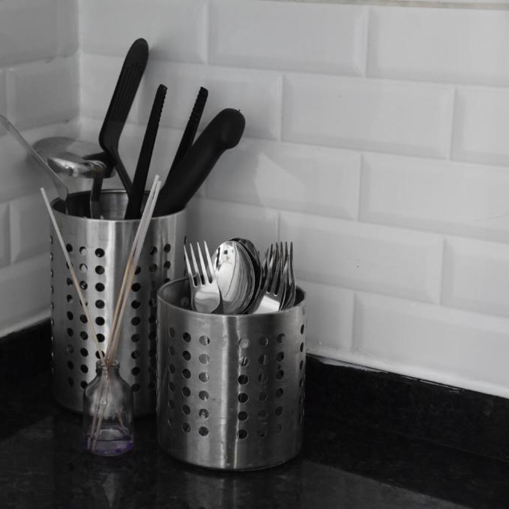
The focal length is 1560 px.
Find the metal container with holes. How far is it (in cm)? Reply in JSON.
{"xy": [102, 293], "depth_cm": 125.8}
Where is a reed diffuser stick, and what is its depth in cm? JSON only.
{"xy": [122, 302], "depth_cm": 122.8}
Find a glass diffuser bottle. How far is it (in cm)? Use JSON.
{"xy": [107, 412], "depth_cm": 122.5}
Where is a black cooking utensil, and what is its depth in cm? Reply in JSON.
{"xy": [123, 104], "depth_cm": 129.4}
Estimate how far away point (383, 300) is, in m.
1.253
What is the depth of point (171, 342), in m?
1.201
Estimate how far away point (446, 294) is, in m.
1.220
